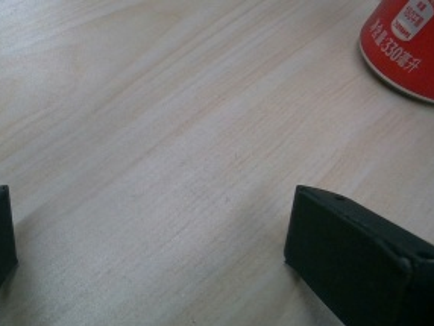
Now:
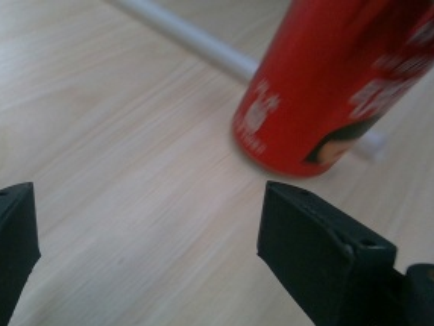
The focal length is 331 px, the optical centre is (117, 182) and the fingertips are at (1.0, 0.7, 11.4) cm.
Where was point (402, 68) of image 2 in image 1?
out of view
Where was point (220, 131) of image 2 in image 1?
[343, 49]
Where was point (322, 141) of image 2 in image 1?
out of view
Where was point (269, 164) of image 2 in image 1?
[415, 90]
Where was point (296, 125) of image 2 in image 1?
out of view
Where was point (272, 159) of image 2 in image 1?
[422, 84]
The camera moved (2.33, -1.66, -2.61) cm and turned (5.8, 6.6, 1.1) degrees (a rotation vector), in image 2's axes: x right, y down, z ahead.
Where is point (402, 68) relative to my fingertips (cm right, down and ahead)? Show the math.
In image 1: out of view, so can't triangulate
Depth ≈ 12.3 cm
Right of the camera ≈ 10.8 cm
Down from the camera ≈ -4.3 cm
From the fingertips = (right, down, depth) - fingertips = (10.8, -4.3, 12.3) - (1.0, 0.7, 11.4) = (9.8, -5.0, 0.9) cm
Between the fingers? no
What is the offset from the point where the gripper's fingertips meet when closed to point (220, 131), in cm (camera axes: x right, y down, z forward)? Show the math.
In image 1: (343, 49)
Lens distortion: small
With the camera's turn undone = (343, 49) rotated by (-5.8, -6.6, -1.1) degrees = (283, 90)
Disparity in x = 283 - 220 = 63 px
Pixels from centre = 283 - 117 = 166 px
Depth = (focal length × move right - pixels from centre × move ahead) / disparity = (331 × 2.33 - 166 × (-2.61)) / 63 = (771.23 - (-433.26)) / 63 = 1204.49 / 63 = 19.1 cm
Right of the camera = (x - centre x) × depth / focal length = (220 - 117) × 19.1 / 331 = 5.9 cm
Down from the camera = (y - centre y) × depth / focal length = (131 - 182) × 19.1 / 331 = -2.9 cm
From the fingertips = (right, down, depth) - fingertips = (5.9, -2.9, 19.1) - (1.0, 0.7, 11.4) = (4.9, -3.6, 7.7) cm
Between the fingers? no
